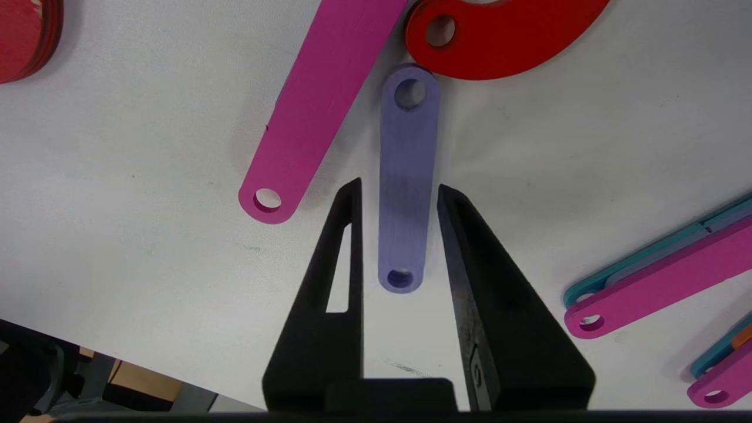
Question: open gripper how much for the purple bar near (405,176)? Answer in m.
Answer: ~0.02 m.

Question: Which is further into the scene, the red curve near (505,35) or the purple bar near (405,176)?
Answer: The purple bar.

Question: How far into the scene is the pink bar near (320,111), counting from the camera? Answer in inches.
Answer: ~4 in.

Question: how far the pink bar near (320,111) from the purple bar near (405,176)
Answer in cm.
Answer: ~4 cm.

